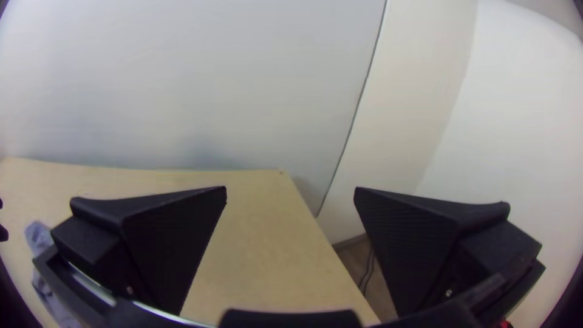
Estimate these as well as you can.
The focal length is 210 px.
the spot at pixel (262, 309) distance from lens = 255 millimeters.
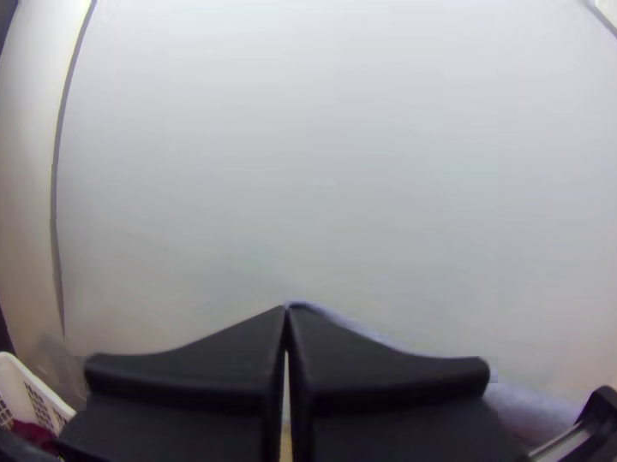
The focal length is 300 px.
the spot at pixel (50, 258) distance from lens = 573 millimeters.
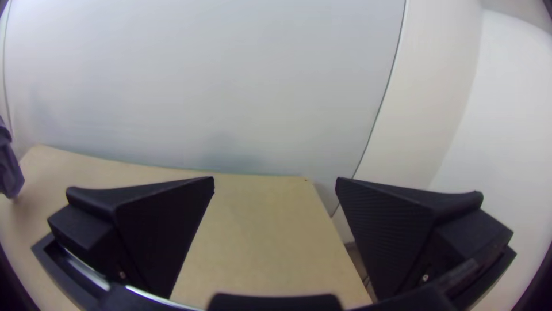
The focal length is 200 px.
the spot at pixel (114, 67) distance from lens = 405 millimeters.
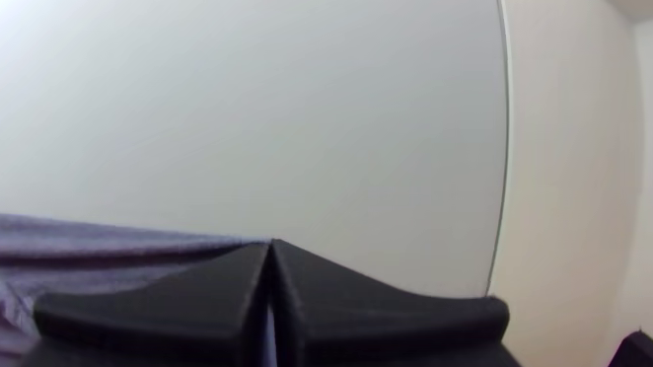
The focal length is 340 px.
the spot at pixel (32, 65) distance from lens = 357 millimeters.
